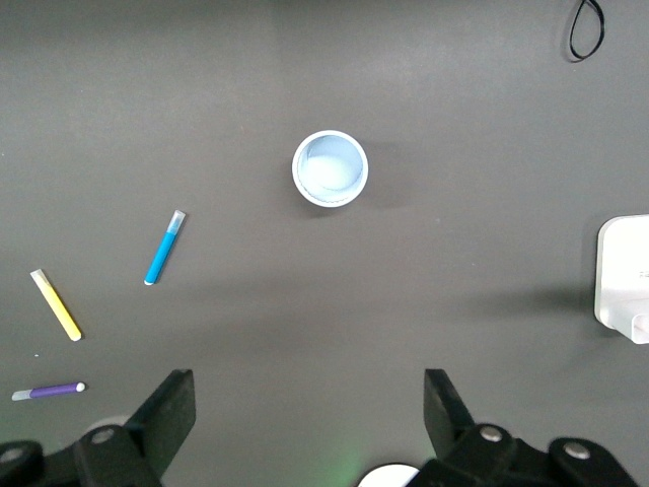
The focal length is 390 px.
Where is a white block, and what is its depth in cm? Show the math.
Location: (624, 279)
Edges: (621, 217), (621, 333)
Size in the image = 333 - 217 = 116 px
Actual size ≈ 15.9 cm
Depth = focal length * actual size / size in the image = 390 * 15.9 / 116 = 53.5 cm
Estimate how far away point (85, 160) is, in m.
0.59
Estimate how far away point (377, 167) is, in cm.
55.8
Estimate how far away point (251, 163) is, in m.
0.57
